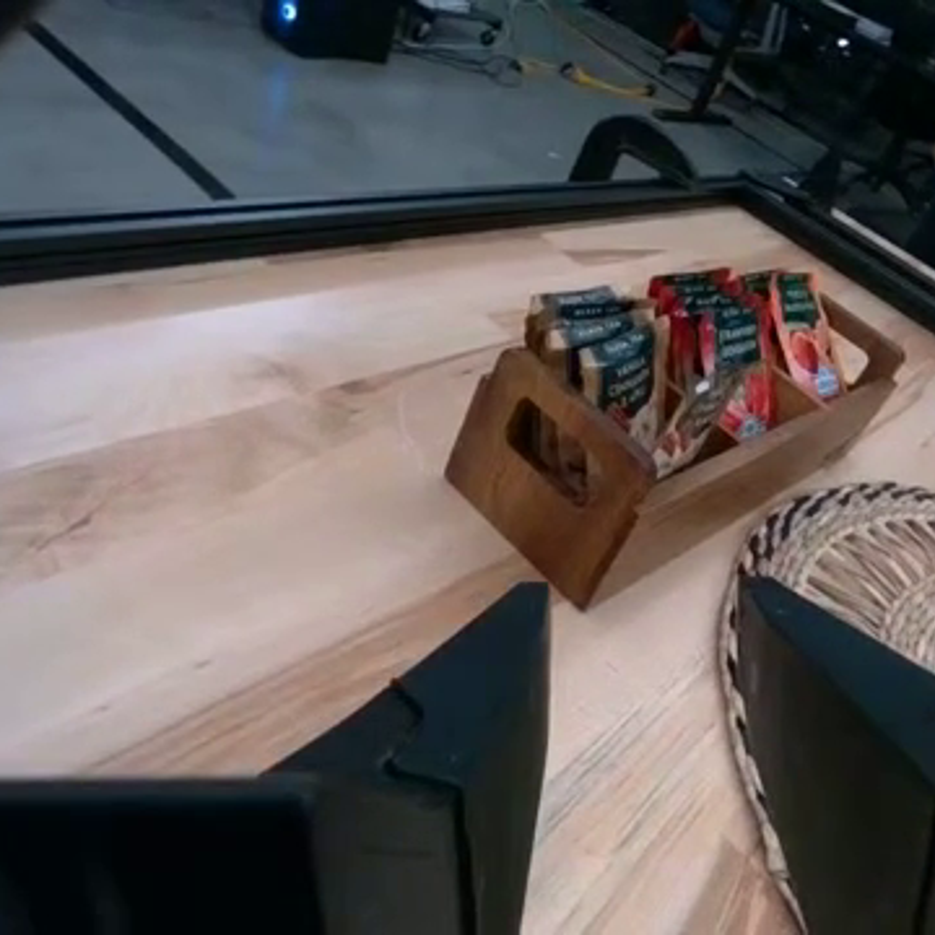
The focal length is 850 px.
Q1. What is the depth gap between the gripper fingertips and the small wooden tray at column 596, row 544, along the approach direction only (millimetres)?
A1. Roughly 158 millimeters ahead of the tips.

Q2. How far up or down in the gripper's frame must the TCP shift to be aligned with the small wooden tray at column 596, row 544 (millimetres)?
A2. You'd move 61 millimeters down.

